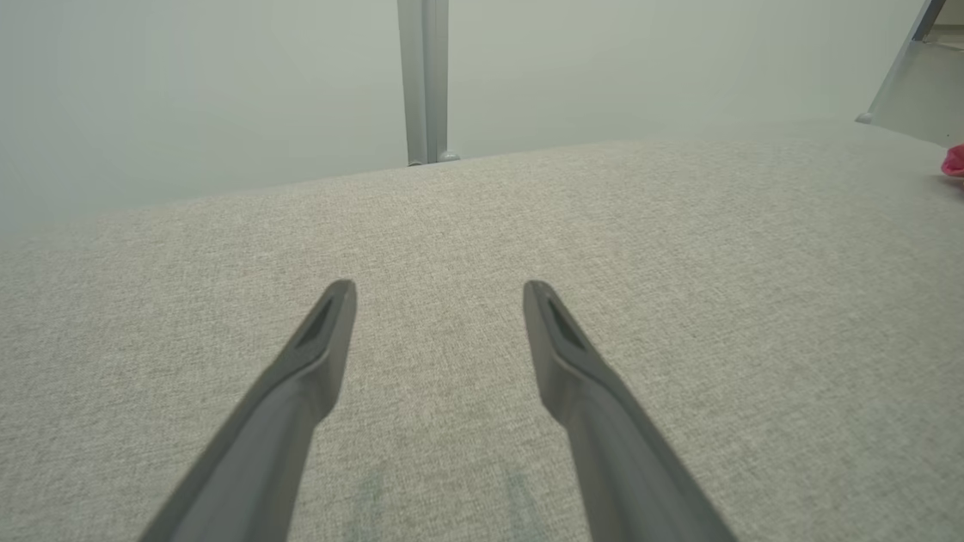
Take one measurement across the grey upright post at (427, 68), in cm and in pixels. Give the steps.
Real span ≈ 7.1 cm
Opposite edges: (400, 70), (447, 68)
Span in pixels = √((447 − 400)² + (70 − 68)²) = 47 px
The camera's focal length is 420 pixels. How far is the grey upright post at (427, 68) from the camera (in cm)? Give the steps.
Depth = focal length × real span / span in pixels = 420 × 7.1 / 47 = 63.4 cm
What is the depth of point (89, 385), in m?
0.176
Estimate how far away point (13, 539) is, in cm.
12.9
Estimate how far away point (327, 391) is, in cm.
8.3
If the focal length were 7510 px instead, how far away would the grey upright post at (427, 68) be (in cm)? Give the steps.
Depth = focal length × real span / span in pixels = 7510 × 7.1 / 47 = 1134.5 cm
